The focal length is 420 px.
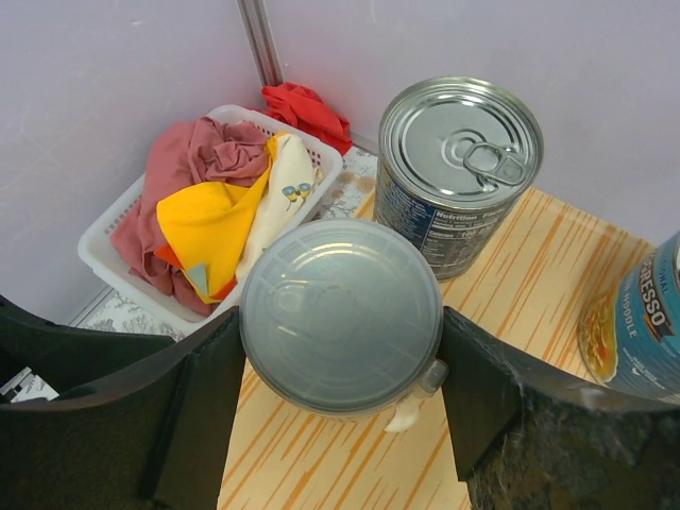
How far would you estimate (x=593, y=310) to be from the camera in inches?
10.35

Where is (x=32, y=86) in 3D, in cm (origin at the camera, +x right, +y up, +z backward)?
(-37.2, 20.7, -49.1)

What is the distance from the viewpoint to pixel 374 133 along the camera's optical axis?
77.8cm

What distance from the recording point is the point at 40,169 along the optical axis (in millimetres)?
542

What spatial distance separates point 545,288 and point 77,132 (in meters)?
0.60

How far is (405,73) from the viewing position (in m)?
0.63

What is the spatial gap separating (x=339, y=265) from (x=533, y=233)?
0.748 ft

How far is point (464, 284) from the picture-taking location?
0.985ft

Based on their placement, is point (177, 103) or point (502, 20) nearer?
point (502, 20)

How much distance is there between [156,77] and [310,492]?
0.61 metres

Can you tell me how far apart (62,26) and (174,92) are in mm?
183

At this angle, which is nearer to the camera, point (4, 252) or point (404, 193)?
point (404, 193)

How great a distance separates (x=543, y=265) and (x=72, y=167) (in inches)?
23.95

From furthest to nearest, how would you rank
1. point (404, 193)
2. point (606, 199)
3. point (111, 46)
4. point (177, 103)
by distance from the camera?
point (177, 103) > point (606, 199) > point (111, 46) > point (404, 193)

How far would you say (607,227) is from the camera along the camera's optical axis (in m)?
0.30

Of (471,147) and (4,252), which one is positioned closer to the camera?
(471,147)

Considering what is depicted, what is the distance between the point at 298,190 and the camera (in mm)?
606

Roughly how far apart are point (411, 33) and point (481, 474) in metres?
0.60

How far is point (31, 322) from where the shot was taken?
265 mm

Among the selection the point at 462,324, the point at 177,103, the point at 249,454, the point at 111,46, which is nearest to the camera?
the point at 462,324

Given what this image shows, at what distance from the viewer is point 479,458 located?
0.10 meters

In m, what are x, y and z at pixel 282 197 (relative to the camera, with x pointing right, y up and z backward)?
(-0.089, 0.090, -0.598)

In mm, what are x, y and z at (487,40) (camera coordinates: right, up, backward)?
(180, 275, -517)
